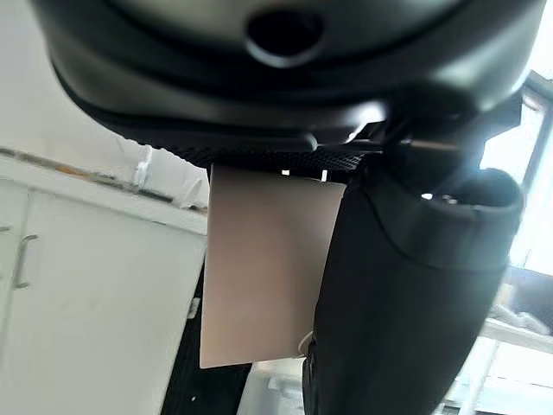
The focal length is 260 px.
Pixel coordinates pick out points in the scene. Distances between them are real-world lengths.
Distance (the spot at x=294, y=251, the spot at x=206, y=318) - 41 mm.
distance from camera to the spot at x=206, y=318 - 98 mm.
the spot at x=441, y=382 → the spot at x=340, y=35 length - 88 mm.
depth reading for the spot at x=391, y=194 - 61 mm.
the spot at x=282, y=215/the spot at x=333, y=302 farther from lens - The spot at x=282, y=215.
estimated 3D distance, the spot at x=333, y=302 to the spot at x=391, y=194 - 38 mm.
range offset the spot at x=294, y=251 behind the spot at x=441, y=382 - 30 mm.
